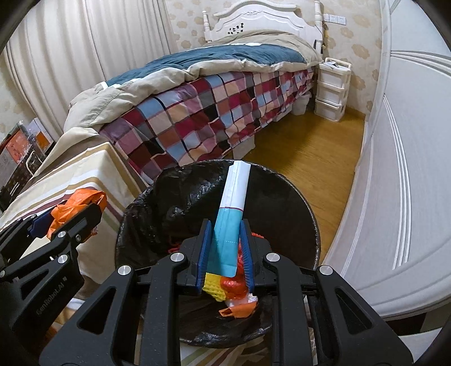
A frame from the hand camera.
Prompt: Give the range difference of the black-lined trash bin at x=197, y=197 relative to the teal-and-white pouch at x=233, y=209. Give it in mm.
Response: 169 mm

Prompt: Could you estimate how far the spot at x=184, y=319 is from the camera (mm)?
Response: 166 mm

Prompt: How far is the spot at x=239, y=93 from where the picture was taken (mm)?
Response: 681 mm

